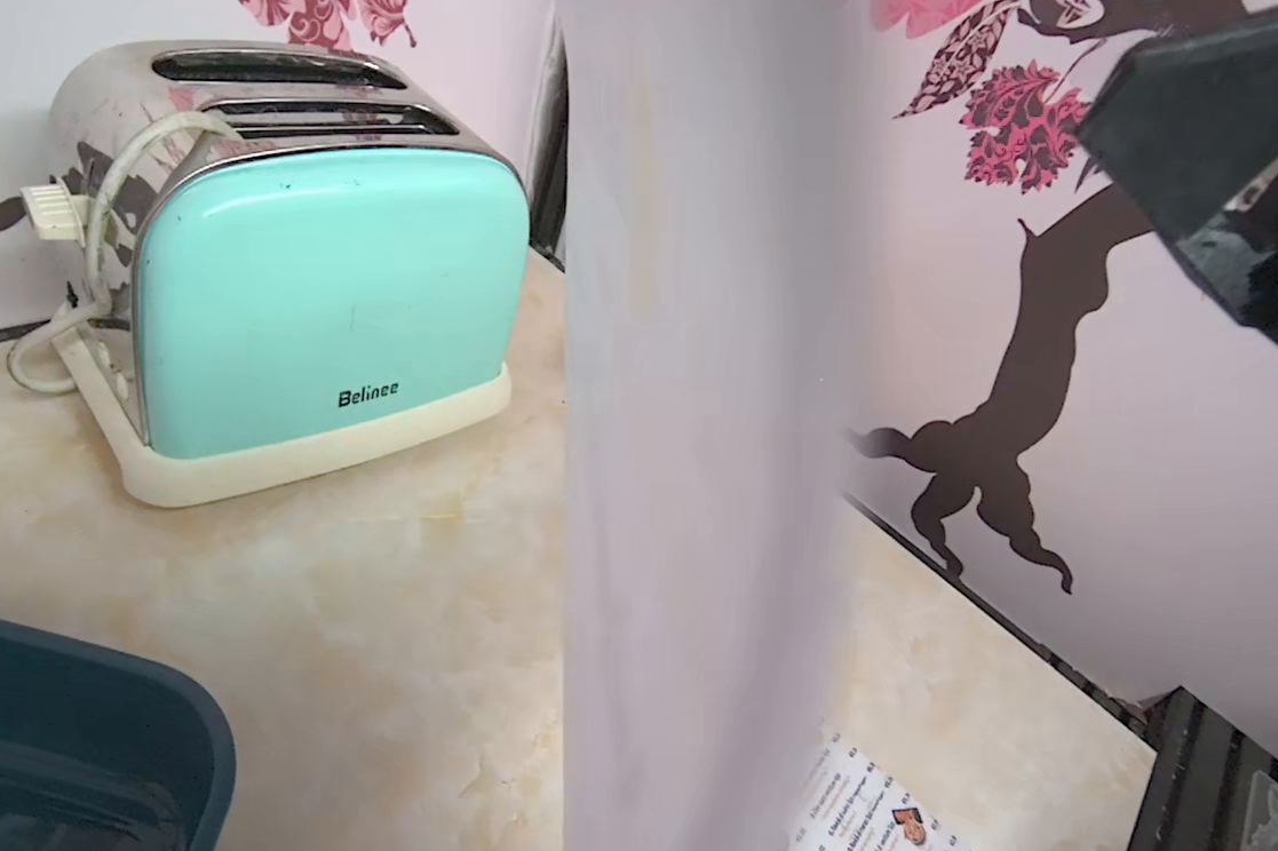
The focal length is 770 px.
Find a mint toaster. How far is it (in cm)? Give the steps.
Pixel: (284, 319)
Edges: (250, 490), (292, 47)
Span in the image = sqrt((292 - 250)**2 + (490 - 47)**2) = 445 px
Real span ~ 25.5 cm
Distance from the camera = focal length * real span / span in the image = 770 * 25.5 / 445 = 44.1 cm
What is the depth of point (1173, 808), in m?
0.518
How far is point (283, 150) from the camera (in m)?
0.381
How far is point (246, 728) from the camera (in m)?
0.382
